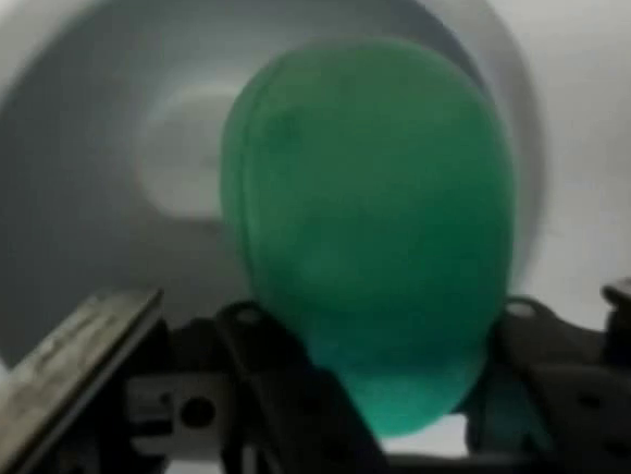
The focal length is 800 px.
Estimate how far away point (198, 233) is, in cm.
23.7
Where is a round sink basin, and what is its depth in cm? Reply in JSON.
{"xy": [69, 199], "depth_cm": 21.8}
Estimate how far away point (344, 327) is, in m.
0.13
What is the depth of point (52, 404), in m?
0.10
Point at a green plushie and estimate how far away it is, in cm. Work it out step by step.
Pixel: (369, 199)
Edges: (234, 237), (511, 237)
Span in pixels = 511 - 234 = 277 px
True span ≈ 4.6 cm
Distance from the camera = focal length · true span / span in pixels = 800 · 4.6 / 277 = 13.3 cm
